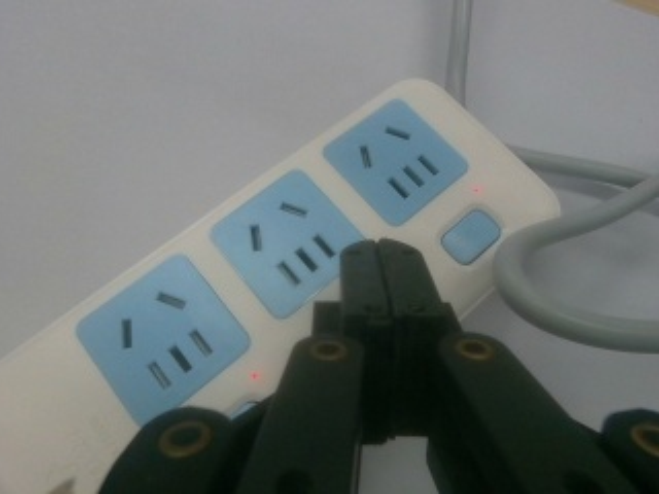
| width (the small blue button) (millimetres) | 11 |
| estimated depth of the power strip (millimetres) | 115 |
